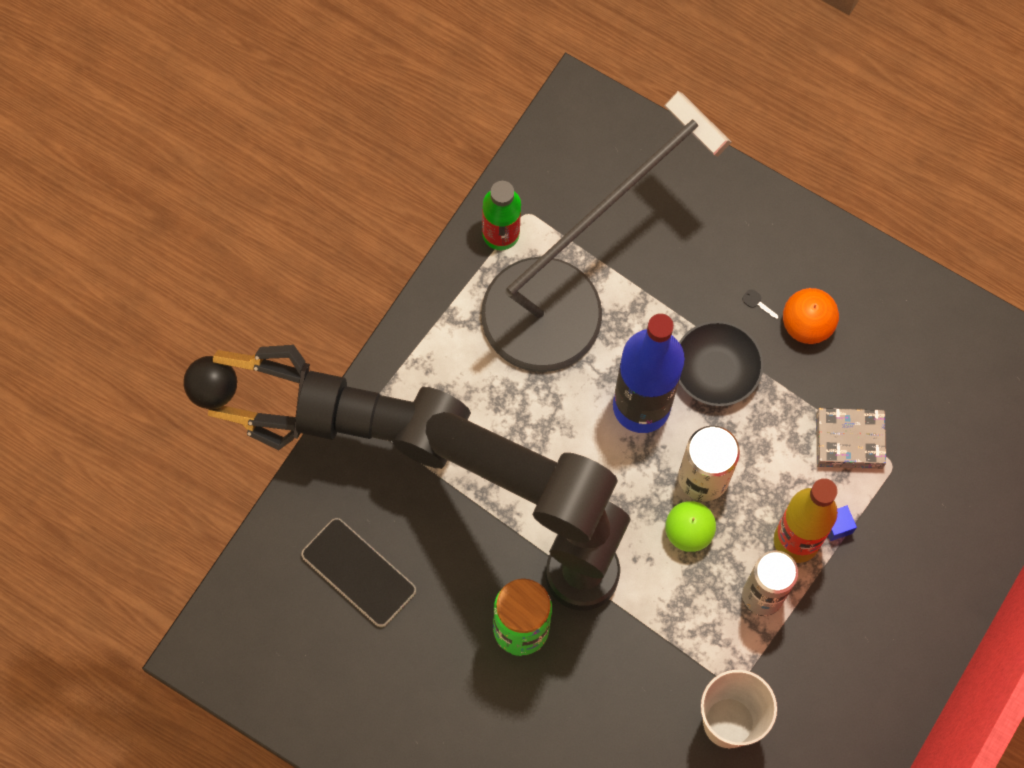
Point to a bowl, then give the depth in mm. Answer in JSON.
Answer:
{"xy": [720, 363], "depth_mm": 2832}

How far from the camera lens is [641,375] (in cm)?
261.7

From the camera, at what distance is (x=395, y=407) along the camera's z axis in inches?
104.88

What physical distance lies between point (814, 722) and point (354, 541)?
61.8 centimetres

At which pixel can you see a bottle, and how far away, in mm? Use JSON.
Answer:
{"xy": [501, 216], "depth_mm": 2783}

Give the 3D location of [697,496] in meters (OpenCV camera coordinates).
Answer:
(0.236, 0.143, 2.756)

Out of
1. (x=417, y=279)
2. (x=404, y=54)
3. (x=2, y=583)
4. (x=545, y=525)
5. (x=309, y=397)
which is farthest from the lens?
(x=404, y=54)

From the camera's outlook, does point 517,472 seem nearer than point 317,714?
Yes

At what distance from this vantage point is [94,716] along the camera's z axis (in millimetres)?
3508

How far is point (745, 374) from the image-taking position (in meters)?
2.824

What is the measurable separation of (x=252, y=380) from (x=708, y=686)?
1344mm

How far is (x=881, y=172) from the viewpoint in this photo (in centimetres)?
383.8

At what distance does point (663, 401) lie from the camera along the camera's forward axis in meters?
2.692

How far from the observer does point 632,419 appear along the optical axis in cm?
276.0

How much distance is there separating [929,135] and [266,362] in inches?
64.17

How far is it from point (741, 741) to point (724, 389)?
45.7 cm

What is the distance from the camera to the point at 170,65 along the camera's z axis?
3882 mm

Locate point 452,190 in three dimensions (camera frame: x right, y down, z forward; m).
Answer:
(-0.105, -0.340, 3.813)

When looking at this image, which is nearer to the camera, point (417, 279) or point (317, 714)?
point (317, 714)
